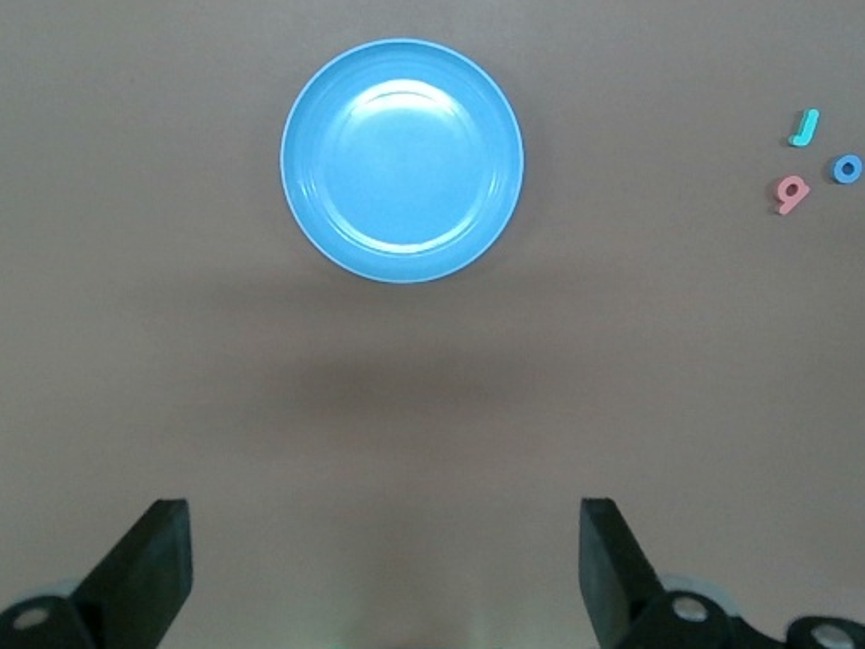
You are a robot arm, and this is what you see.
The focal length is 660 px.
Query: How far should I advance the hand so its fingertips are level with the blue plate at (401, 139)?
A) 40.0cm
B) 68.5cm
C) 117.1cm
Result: A
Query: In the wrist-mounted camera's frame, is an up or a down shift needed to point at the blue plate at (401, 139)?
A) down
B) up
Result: B
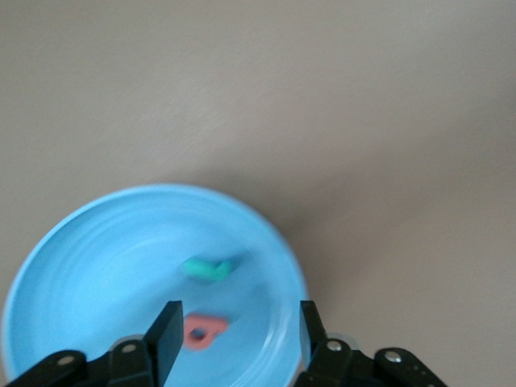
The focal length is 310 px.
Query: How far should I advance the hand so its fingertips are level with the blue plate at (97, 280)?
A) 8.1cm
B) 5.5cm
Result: B
